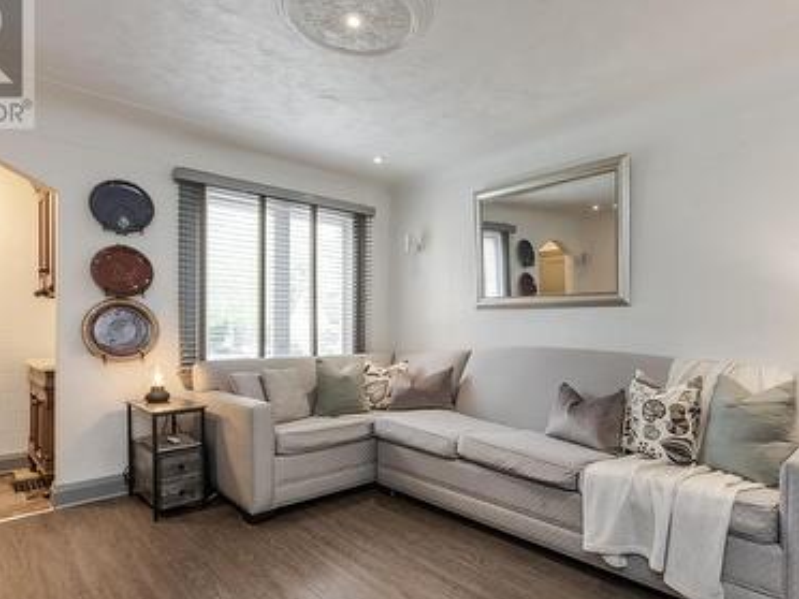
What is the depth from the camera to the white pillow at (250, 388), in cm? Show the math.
Edge pixels: (230, 386), (264, 386)
Actual size parallel to the image plane ≈ 23.0 cm
Size in pixels = 264 - 230 = 34 px
Focal length ≈ 500 px
Distance from the camera = focal length × actual size / size in pixels = 500 × 23.0 / 34 = 338.2 cm
